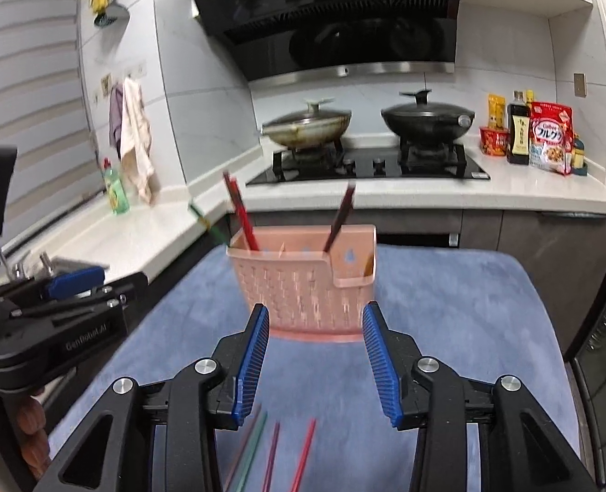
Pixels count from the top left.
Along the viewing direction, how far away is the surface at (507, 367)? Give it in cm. 27.6
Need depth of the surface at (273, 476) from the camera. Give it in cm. 22.6
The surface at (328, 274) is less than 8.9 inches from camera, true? no
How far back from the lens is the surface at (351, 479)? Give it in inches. 8.4
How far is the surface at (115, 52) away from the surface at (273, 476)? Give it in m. 1.199
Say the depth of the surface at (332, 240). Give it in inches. 12.1
